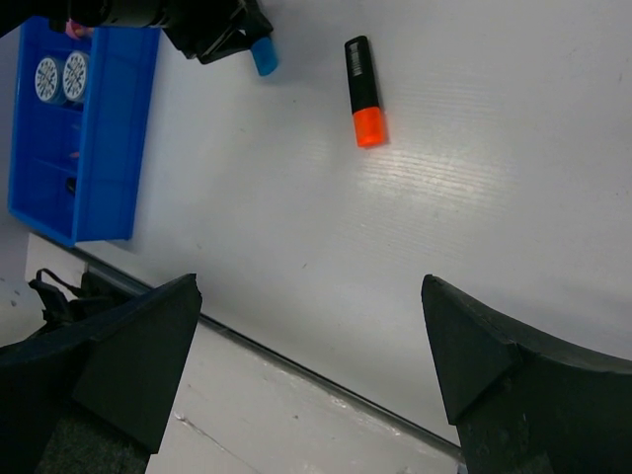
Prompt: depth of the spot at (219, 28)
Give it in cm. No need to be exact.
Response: ~35 cm.

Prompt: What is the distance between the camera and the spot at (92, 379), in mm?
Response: ~82 mm.

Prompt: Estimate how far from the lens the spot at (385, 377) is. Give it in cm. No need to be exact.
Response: ~38 cm.

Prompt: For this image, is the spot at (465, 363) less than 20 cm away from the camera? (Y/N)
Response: Y.

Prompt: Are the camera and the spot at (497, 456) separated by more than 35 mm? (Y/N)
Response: Y.

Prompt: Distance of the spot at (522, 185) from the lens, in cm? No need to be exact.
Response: ~31 cm.

